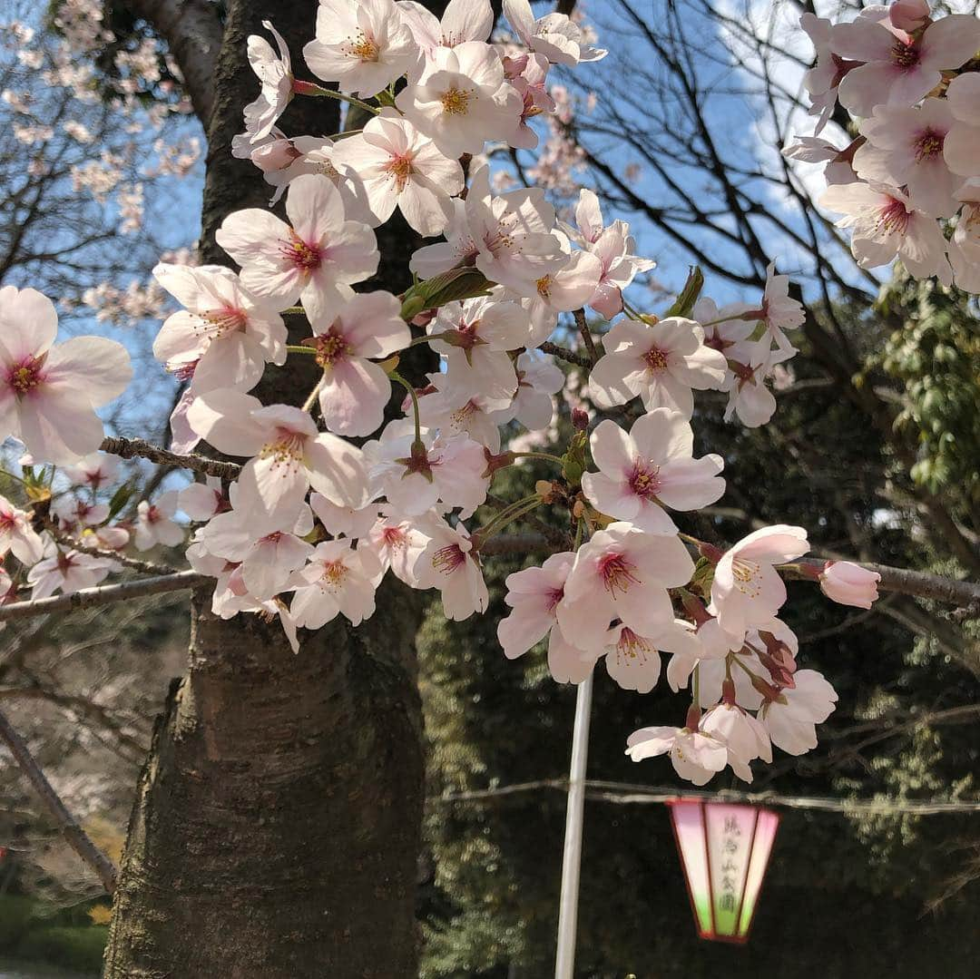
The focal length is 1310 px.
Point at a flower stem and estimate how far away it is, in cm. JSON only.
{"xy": [414, 402], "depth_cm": 27.6}
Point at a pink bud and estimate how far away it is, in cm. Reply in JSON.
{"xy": [849, 584], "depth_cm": 28.6}
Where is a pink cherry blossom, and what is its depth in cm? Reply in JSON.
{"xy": [279, 455], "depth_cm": 25.3}
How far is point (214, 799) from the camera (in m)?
0.428
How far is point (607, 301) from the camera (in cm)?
30.6
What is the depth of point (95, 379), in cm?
26.3
